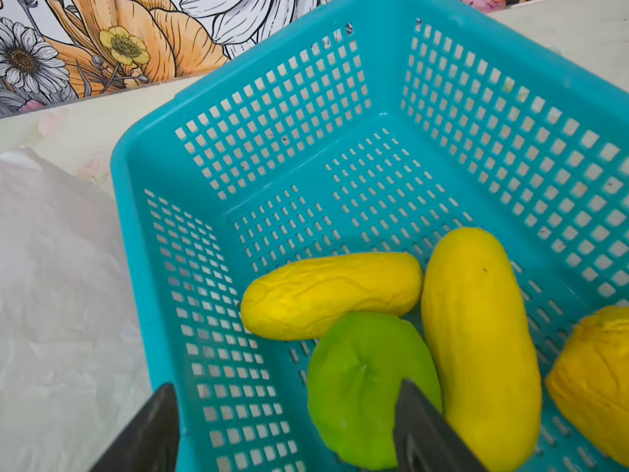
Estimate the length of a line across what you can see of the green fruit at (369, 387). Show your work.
True size ≈ 6.9 cm
Edge pixels: (325, 443), (415, 330)
Apparent size = √((415 − 325)² + (443 − 330)²) = 144 px
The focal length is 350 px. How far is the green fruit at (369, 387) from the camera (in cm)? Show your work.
Distance from the camera = focal length × true size / apparent size = 350 × 6.9 / 144 = 16.8 cm
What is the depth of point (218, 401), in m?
0.184
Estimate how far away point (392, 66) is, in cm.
30.9
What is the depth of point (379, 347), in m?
0.180
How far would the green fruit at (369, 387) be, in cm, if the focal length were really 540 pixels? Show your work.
Distance from the camera = focal length × true size / apparent size = 540 × 6.9 / 144 = 25.9 cm
